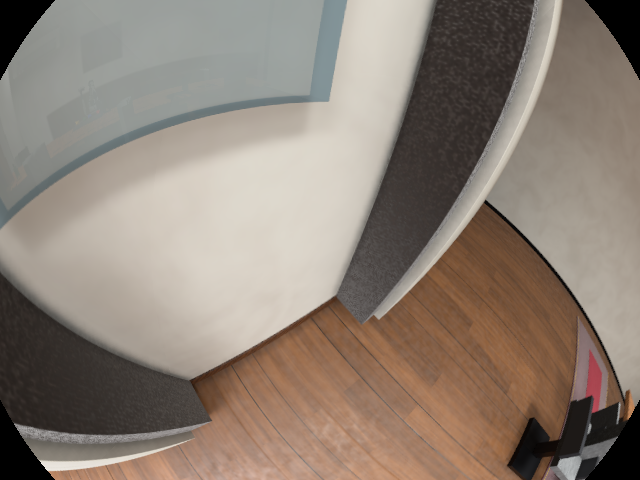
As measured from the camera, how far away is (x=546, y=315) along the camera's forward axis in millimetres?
1297

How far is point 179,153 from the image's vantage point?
0.229 metres

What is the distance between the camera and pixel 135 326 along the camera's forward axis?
0.347 m

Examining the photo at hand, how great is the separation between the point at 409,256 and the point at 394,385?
80.7cm

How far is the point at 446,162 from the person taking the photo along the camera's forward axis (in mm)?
433

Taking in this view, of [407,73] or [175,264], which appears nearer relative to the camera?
[175,264]

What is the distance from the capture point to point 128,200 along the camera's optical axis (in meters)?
0.212

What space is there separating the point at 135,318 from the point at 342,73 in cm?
65.0

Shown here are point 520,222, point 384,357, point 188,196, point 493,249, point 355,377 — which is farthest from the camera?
point 520,222

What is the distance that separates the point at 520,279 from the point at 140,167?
2.835 meters

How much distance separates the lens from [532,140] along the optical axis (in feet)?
5.326

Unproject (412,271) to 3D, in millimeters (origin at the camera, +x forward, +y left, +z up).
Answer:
(789, -364, -124)

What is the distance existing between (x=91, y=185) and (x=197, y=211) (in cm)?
18.1

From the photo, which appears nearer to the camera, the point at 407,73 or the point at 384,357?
the point at 407,73

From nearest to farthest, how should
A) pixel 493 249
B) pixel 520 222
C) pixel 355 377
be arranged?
pixel 355 377
pixel 493 249
pixel 520 222

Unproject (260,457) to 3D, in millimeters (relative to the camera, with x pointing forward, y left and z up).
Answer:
(613, 280, -1023)

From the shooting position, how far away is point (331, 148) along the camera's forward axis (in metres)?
0.412

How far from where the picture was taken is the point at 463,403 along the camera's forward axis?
2.761ft

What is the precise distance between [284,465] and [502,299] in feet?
6.724

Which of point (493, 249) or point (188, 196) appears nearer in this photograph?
point (188, 196)

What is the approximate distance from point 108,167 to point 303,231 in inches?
17.87

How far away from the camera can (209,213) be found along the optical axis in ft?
1.083

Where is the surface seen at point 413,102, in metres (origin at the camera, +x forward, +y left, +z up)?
(0.424, -0.232, 0.341)
